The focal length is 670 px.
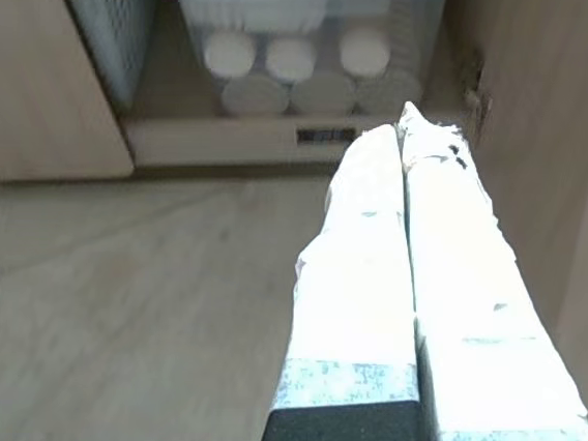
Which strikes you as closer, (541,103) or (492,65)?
(541,103)

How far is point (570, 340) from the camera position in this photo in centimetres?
54.1

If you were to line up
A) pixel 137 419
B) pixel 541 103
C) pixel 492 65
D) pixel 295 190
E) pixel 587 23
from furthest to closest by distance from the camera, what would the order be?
pixel 295 190 > pixel 137 419 > pixel 492 65 > pixel 541 103 > pixel 587 23

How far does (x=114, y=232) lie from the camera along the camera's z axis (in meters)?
0.874

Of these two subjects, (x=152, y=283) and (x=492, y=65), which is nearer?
(x=492, y=65)

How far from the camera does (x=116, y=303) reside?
2.689ft

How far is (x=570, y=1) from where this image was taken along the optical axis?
459 millimetres

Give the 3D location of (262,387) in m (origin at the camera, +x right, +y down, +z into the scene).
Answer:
(-0.033, 0.184, 0.752)

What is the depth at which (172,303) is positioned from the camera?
0.815m

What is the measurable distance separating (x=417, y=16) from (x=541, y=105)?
0.665ft

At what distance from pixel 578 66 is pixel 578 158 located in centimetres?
6.9

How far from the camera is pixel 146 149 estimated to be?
0.842 metres

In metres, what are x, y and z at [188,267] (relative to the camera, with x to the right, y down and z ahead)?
(-0.128, 0.058, 0.839)

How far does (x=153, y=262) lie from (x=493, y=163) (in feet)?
1.407

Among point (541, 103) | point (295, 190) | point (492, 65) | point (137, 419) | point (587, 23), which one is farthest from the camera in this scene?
point (295, 190)

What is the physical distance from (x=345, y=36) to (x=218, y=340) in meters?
0.374

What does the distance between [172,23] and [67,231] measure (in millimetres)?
309

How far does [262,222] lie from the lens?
0.868 m

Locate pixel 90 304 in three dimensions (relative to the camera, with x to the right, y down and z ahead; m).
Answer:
(-0.241, 0.100, 0.822)

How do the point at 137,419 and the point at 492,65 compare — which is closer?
the point at 492,65

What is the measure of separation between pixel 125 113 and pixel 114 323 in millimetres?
260

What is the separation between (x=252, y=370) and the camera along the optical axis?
765 millimetres

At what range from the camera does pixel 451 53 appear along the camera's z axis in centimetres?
81.0
